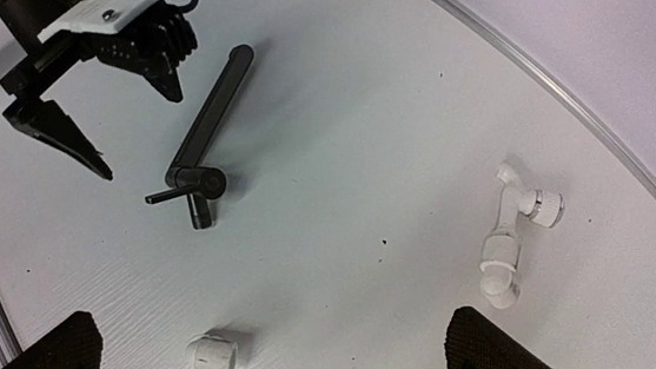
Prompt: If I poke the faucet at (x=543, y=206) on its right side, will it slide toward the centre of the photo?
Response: yes

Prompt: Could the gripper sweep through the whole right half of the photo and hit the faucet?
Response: yes

